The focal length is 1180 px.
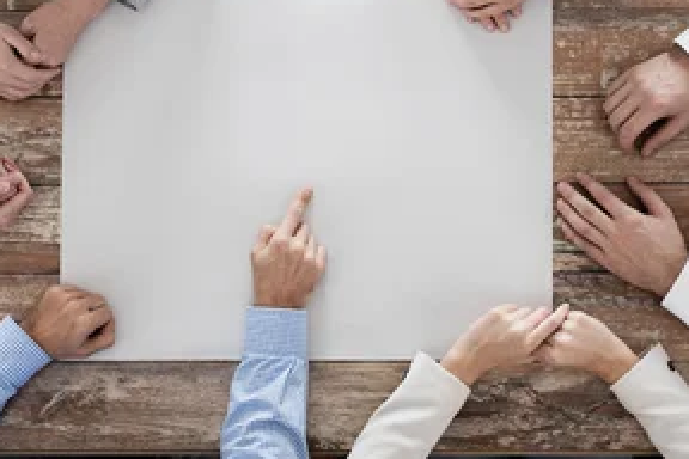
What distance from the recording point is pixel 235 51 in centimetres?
153

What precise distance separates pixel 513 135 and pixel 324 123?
245 millimetres

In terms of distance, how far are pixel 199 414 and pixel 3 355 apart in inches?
10.1

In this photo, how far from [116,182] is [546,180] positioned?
21.9 inches

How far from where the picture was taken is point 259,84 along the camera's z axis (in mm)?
1523

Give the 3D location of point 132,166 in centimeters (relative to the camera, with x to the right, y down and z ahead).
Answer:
(-27, -8, 151)

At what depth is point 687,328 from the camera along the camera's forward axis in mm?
1537

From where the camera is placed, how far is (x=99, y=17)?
1.53m

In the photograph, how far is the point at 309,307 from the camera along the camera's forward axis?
151cm

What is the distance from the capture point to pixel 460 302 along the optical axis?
1526 mm

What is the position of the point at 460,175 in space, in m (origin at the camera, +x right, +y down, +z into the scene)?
(0.15, -0.07, 1.52)

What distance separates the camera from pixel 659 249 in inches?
59.1

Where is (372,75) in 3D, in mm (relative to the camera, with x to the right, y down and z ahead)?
(36, -201, 1530)

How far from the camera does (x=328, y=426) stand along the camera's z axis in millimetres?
1532

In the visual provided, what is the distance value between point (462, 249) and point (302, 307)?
220mm

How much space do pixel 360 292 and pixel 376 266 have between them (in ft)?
0.13

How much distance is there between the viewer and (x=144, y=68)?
1.53 metres

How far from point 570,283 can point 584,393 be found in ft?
0.45
